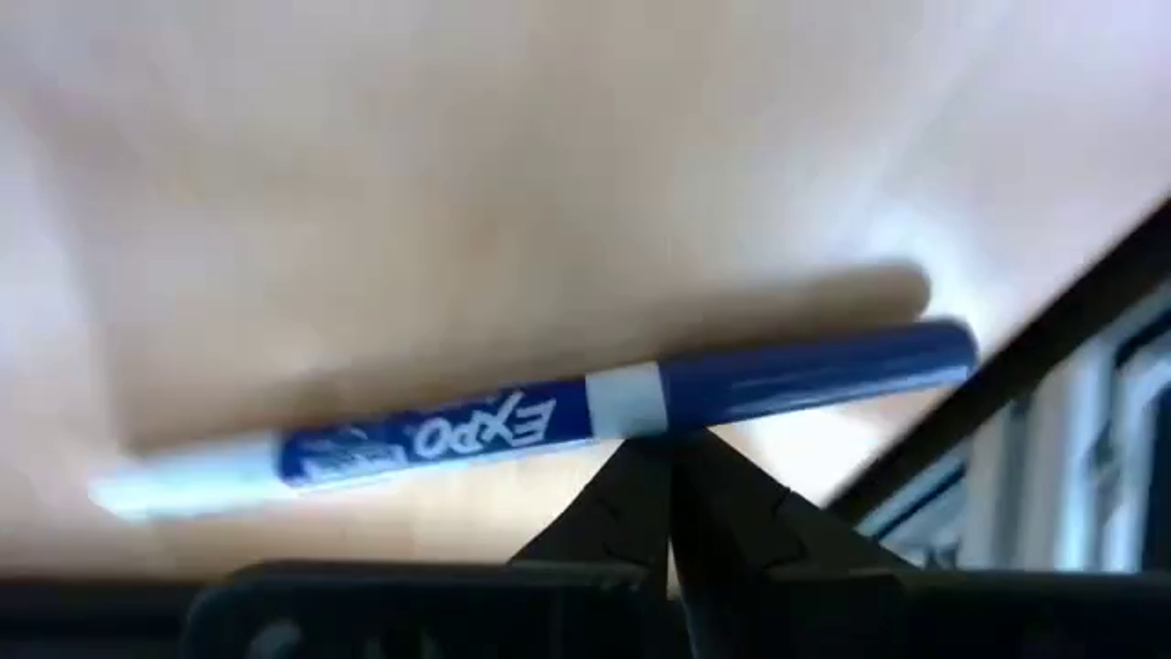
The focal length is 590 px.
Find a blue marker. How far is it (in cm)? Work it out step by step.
Pixel: (692, 392)
Edges: (526, 385), (538, 450)
Size in the image = √((538 - 526)² + (450 - 385)²) = 66 px
True size ≈ 1.1 cm
Depth = focal length · true size / size in the image = 590 · 1.1 / 66 = 9.8 cm
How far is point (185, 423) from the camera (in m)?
0.10
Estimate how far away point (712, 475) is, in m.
0.08
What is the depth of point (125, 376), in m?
0.09
